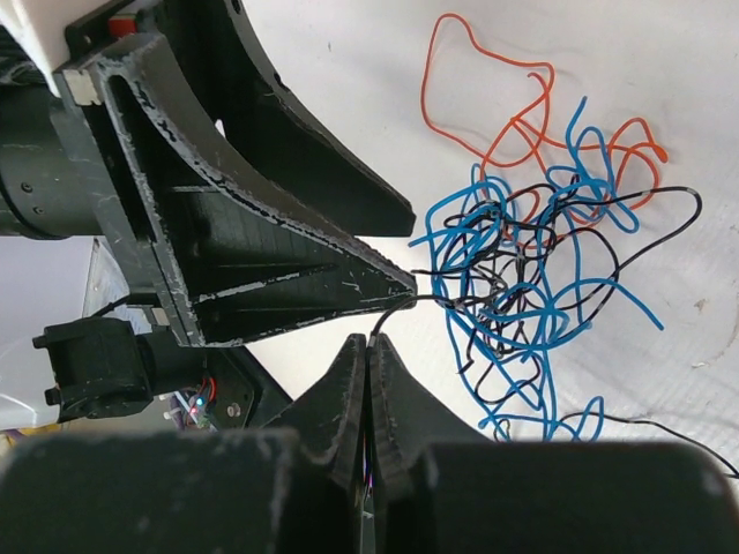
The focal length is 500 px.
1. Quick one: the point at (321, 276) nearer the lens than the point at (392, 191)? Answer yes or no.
yes
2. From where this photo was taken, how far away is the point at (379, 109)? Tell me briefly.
The point at (379, 109) sits 35cm from the camera.
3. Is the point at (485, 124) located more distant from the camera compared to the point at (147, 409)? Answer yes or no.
no
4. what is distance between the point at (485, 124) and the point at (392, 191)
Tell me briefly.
A straight line from the point at (485, 124) to the point at (392, 191) would be 12cm long.
